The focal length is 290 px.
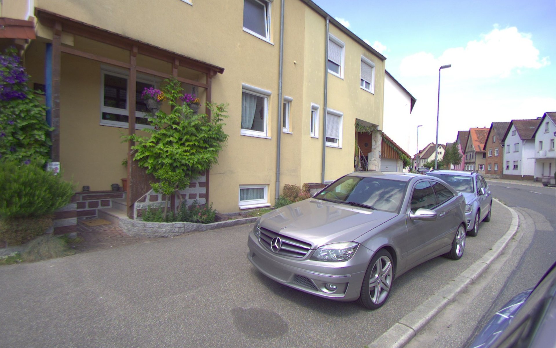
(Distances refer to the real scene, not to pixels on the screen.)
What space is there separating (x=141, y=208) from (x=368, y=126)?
11.0m

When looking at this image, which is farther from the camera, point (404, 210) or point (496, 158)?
point (496, 158)

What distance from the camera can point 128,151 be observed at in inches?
218

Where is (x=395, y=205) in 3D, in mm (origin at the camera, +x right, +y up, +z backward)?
(1627, -447, -3853)

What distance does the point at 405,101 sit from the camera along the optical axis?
2367cm

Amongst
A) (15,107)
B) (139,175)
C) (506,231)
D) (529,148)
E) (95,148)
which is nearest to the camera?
(15,107)

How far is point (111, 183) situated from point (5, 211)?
3.09m

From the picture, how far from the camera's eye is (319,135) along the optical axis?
1057 centimetres

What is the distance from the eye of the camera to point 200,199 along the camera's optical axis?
22.0 ft

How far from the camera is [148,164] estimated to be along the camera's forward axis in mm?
5610

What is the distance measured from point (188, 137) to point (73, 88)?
8.97ft

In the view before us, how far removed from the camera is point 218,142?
7.01 m

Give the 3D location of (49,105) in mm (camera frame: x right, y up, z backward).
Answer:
(-4499, 1248, -5751)

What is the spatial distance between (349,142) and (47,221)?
417 inches

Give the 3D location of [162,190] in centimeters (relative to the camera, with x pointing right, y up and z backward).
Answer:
(-213, -37, -551)

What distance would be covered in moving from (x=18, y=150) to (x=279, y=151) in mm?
5976

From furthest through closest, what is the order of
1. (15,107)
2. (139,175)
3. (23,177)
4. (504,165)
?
(504,165)
(139,175)
(15,107)
(23,177)

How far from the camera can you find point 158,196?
5981 mm

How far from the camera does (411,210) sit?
14.8 ft

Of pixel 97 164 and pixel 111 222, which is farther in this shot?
pixel 97 164

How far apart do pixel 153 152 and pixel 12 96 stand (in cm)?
217

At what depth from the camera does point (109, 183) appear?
6.73m
